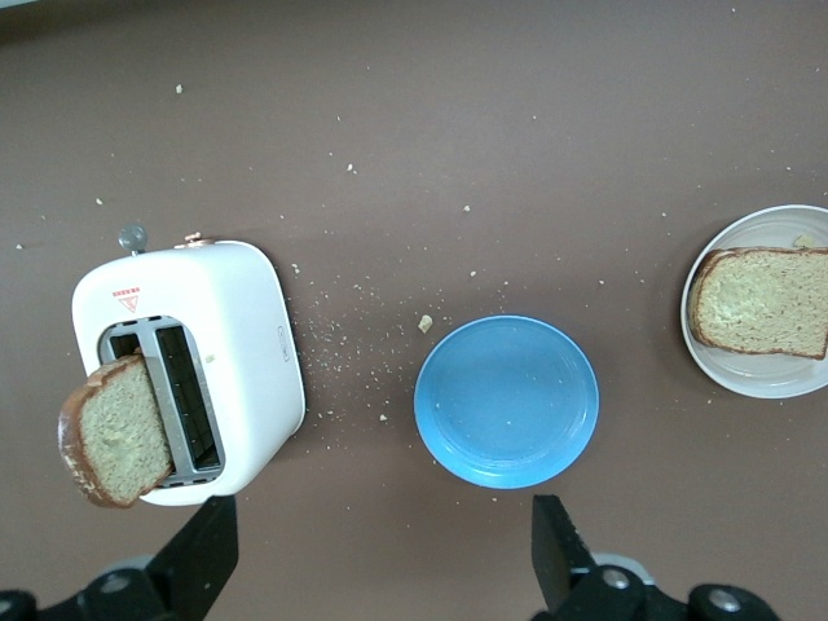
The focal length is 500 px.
In this wrist-cam shot, should you move up or down to point straight at the toaster? Answer in a sentence.
Answer:
In the camera picture, the vertical way to aim at the toaster is up.
How far do I need to slide sideways to line up with the toaster? Answer in a sentence.
Answer:
Compared with the fingertips, the toaster sits off to the side by 167 mm to the left.
How far should the hand move laterally to line up with the slice at x=110, y=427? Answer in a sentence.
Answer:
Laterally, the slice at x=110, y=427 lies away from the gripper tips by 227 mm to the left.
